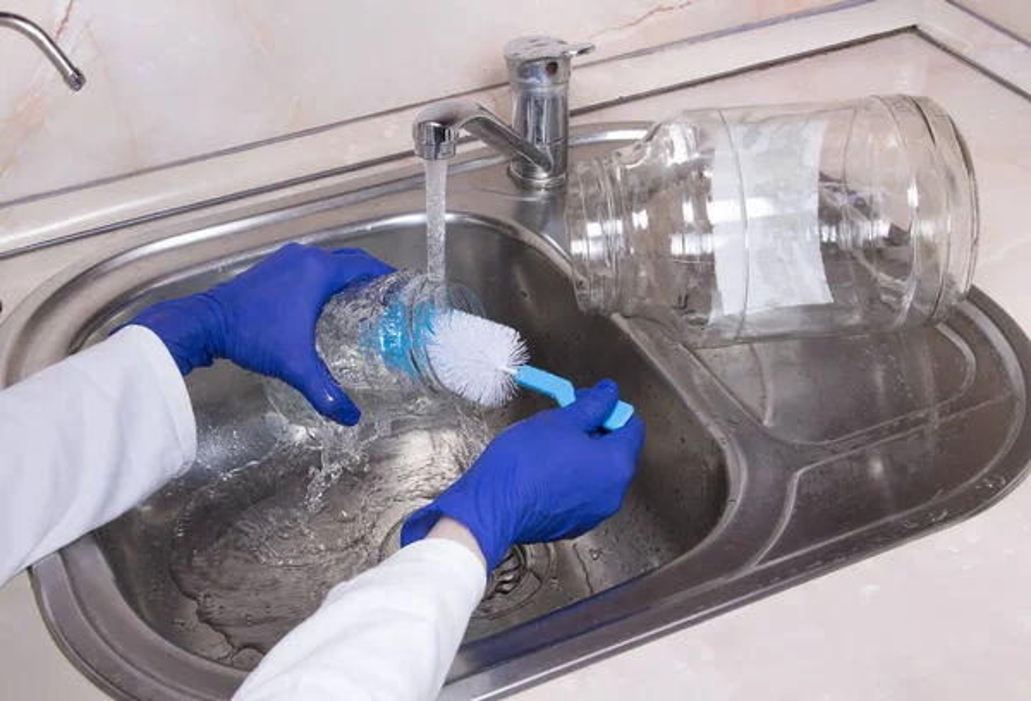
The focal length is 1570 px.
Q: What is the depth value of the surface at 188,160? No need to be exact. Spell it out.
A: One hundred twenty centimetres.
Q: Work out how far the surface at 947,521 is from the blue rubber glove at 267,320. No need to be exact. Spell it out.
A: Forty-five centimetres.
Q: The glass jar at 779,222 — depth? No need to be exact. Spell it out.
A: Ninety-seven centimetres.
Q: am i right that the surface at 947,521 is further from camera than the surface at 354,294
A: Nope.
